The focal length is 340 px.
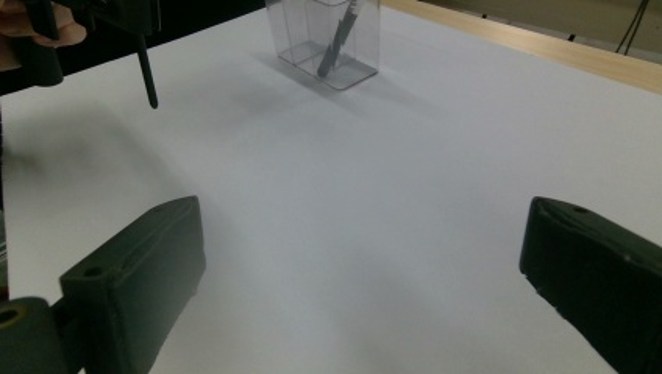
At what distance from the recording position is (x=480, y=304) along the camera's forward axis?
0.609ft

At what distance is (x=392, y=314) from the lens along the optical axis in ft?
0.616

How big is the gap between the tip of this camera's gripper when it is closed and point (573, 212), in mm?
59

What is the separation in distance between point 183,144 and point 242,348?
0.204 m

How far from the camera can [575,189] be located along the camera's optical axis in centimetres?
23.3

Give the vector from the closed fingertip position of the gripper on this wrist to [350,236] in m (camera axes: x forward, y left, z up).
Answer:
(0.114, -0.005, -0.026)

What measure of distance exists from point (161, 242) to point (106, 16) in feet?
0.641

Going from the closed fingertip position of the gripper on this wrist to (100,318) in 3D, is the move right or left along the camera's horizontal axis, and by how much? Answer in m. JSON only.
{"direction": "left", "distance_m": 0.047}

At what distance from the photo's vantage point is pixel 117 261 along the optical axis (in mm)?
59

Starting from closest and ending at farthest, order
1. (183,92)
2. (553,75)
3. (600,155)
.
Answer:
(600,155)
(553,75)
(183,92)

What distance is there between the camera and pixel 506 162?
10.13 inches

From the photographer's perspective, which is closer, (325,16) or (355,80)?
(325,16)

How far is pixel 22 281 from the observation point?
228mm

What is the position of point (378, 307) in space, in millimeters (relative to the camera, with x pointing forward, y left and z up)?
(191, -27, -68)

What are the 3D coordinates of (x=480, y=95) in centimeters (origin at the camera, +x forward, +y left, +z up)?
(32.0, -14.2, 8.6)

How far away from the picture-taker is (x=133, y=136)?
13.08 inches

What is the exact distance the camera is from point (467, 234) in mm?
217

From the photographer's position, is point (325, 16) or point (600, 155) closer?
point (600, 155)

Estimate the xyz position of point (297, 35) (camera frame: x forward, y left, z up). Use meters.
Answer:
(0.351, 0.034, 0.158)

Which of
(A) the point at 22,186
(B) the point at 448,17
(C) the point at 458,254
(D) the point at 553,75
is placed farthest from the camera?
(B) the point at 448,17

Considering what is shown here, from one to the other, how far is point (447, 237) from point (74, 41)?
0.304 metres

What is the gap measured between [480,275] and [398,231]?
0.180 feet

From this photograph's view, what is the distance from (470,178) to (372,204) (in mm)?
76

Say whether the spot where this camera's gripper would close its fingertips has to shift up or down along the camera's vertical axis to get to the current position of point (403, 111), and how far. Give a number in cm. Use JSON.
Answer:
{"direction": "up", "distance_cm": 7.6}

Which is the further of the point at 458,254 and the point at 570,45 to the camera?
the point at 570,45

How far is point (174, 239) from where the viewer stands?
73mm

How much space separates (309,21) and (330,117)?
0.309 ft
